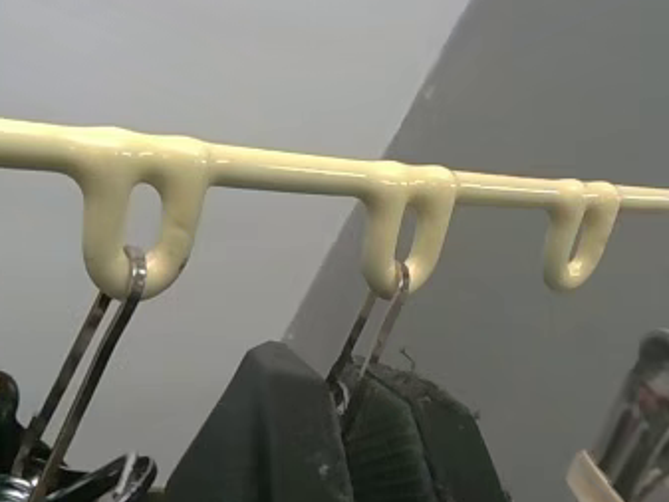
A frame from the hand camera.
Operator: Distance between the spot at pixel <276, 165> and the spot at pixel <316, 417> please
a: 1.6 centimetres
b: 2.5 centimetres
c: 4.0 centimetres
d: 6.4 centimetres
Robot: c
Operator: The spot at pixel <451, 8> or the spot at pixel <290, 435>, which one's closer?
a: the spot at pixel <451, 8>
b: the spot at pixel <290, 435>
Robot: b
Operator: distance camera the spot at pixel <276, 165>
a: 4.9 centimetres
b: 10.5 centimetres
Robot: b
